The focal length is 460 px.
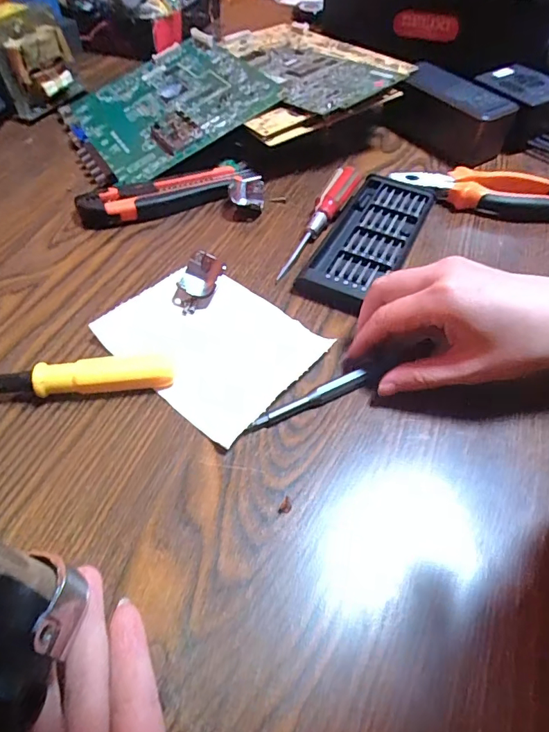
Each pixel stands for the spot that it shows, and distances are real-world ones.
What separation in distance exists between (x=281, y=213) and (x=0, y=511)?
1.024 feet

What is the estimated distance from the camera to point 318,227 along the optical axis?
1.255 feet

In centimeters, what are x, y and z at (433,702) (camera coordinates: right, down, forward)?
(6.7, 14.2, 19.4)

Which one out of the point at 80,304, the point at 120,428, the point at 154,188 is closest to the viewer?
the point at 120,428

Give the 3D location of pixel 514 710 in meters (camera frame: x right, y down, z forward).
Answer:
(0.101, 0.145, 0.193)

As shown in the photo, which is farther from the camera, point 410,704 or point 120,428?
point 120,428

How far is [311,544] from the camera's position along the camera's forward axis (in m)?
0.23

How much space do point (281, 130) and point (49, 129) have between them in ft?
0.83

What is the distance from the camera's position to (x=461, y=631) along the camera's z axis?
0.694 feet

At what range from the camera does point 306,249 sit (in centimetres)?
37.6

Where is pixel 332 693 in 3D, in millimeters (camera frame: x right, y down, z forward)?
(25, 139, 195)

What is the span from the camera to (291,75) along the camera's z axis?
1.544ft

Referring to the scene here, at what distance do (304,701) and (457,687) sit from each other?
0.07 metres

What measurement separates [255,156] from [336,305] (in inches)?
8.01

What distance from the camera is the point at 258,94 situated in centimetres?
44.4

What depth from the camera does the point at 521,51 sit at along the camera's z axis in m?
0.63

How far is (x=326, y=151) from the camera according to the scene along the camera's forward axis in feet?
1.55

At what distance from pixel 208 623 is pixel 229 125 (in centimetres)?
40.4

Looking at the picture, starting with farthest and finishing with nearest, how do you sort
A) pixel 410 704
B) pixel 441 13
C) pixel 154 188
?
pixel 441 13 > pixel 154 188 > pixel 410 704

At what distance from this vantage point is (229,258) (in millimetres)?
366

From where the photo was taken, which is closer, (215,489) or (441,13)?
(215,489)

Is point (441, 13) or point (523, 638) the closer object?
point (523, 638)

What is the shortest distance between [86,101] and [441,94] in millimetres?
374
